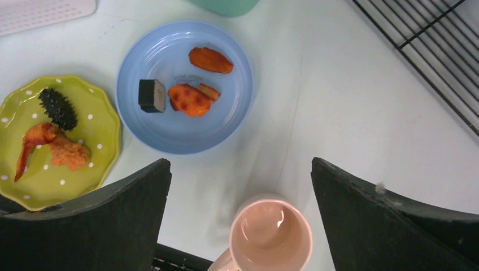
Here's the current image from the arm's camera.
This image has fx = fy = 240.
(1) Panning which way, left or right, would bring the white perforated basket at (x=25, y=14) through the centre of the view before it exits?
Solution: Left.
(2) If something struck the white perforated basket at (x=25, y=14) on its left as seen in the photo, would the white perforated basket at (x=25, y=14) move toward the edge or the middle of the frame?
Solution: The middle.
